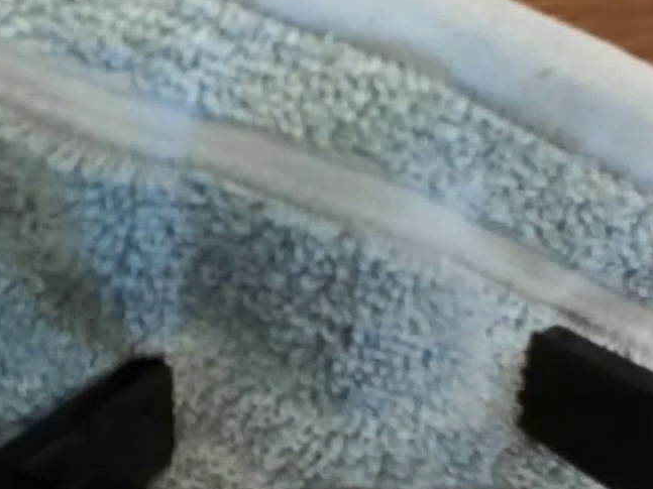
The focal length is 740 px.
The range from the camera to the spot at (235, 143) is 130mm.
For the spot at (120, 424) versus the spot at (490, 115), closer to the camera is the spot at (120, 424).
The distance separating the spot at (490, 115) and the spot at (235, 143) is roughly 47mm.
